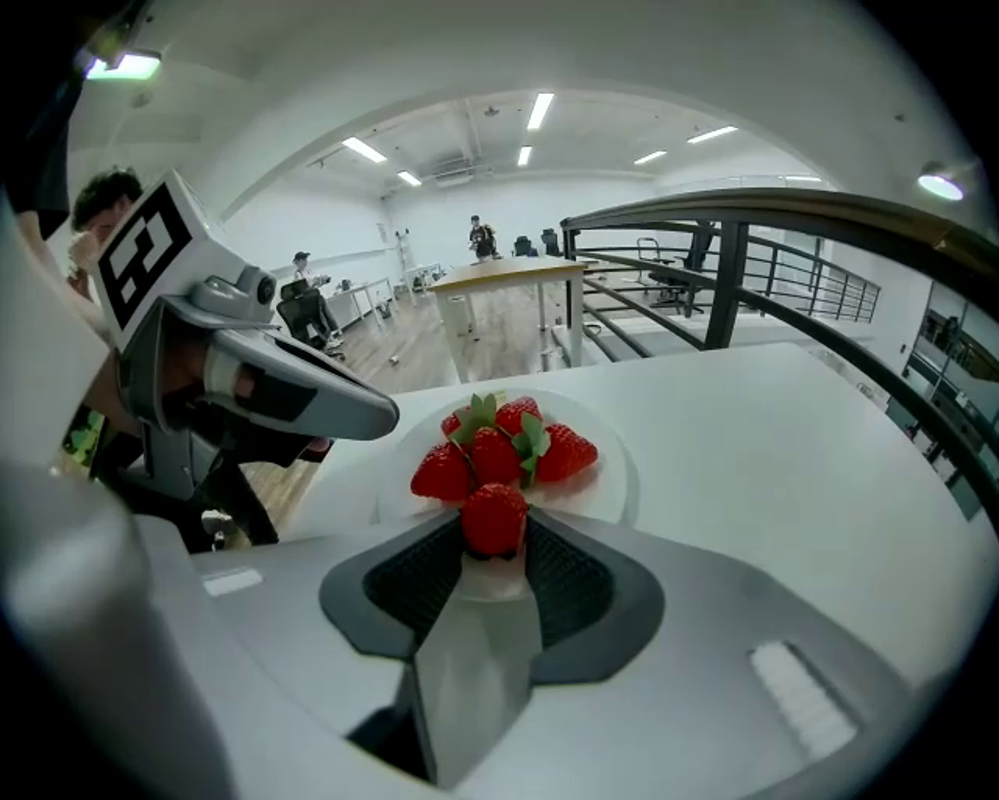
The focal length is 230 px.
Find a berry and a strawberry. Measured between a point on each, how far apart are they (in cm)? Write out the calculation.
Berry: pixel (442, 475), depth ≈ 12.1 cm
Strawberry: pixel (570, 453), depth ≈ 12.2 cm
Offset in the image plane ≈ 7.0 cm
Depth offset = 12.2 − 12.1 = 0.1 cm
Straight-line distance = √(offset in the image plane² + depth offset²) = √(7.0² + 0.1²) = 7.0 cm
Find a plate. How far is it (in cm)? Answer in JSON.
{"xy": [595, 492], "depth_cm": 11.4}
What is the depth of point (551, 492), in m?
0.118
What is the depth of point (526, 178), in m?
4.392
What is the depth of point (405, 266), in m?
5.851
